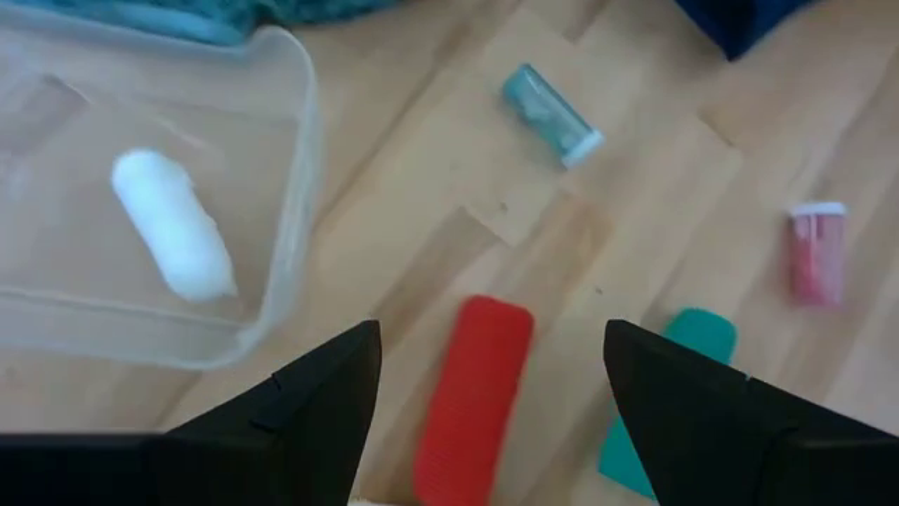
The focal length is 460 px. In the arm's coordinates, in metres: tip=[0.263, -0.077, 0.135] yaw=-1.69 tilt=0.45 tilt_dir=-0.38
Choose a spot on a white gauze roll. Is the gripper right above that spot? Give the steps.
White gauze roll: at (176, 226)
Spot straight below the gripper: (442, 314)
Offset right in the image ~ -0.130 m
Offset up in the image ~ 0.044 m
Image right, in the arm's axes = (cos(yaw), sin(yaw)) = (cos(-1.69), sin(-1.69)) = (-0.119, -0.993)
Image up, in the arm's axes = (-sin(yaw), cos(yaw)) = (0.993, -0.119)
Move = offset right * image right + offset up * image up = -0.130 * (-0.119, -0.993) + 0.044 * (0.993, -0.119) = (0.059, 0.124) m
Target = tip + move = (0.263, -0.077) + (0.059, 0.124) = (0.322, 0.047) m
Distance to move = sqrt(0.059**2 + 0.124**2) = 0.137 m
Lined up (within 0.02 m)? 0.137 >= 0.02, so no
